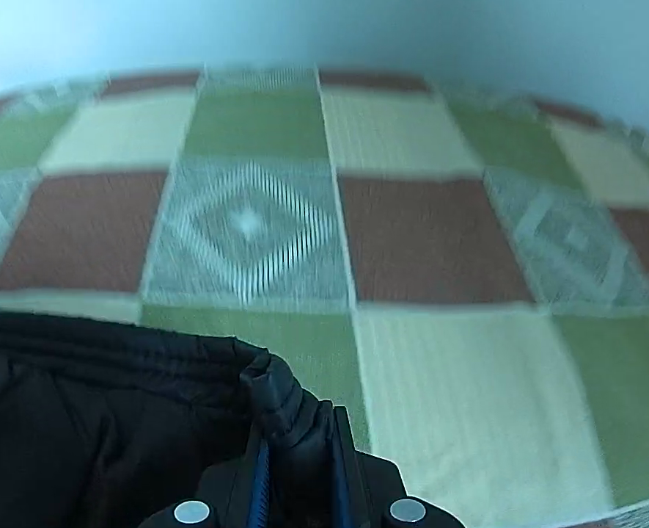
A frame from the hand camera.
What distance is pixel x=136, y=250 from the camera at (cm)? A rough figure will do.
21cm.
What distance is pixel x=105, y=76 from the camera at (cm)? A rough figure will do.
38cm.
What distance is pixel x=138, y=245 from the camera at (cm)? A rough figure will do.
22cm.
